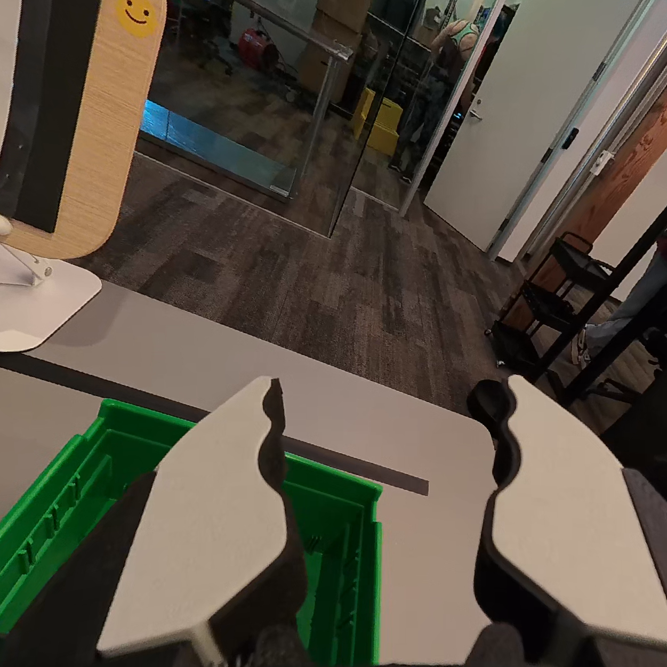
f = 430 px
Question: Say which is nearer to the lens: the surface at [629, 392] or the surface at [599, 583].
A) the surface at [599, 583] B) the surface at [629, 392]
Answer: A

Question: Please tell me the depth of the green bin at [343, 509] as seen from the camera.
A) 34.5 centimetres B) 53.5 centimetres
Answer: A

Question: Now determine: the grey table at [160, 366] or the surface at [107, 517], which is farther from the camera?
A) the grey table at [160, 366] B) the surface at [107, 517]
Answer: A

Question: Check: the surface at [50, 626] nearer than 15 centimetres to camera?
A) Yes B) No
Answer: A

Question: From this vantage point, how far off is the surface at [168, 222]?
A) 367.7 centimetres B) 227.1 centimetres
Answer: B

